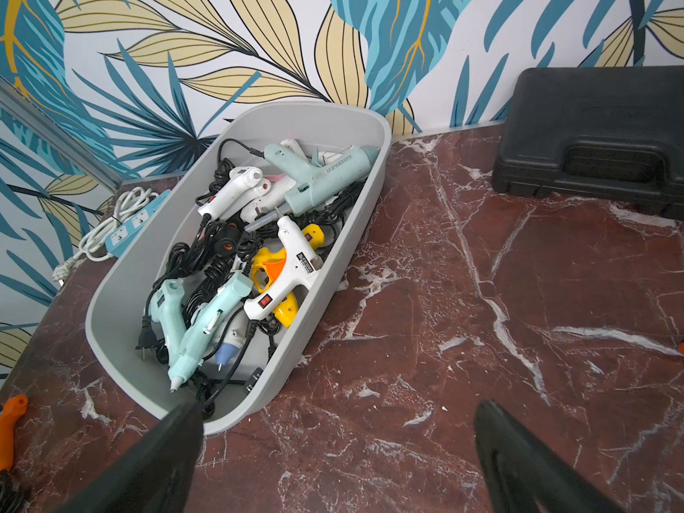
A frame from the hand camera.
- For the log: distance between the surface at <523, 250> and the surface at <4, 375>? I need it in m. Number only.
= 0.945
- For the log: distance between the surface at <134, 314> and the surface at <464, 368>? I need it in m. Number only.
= 0.485
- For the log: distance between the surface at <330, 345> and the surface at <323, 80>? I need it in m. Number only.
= 0.407
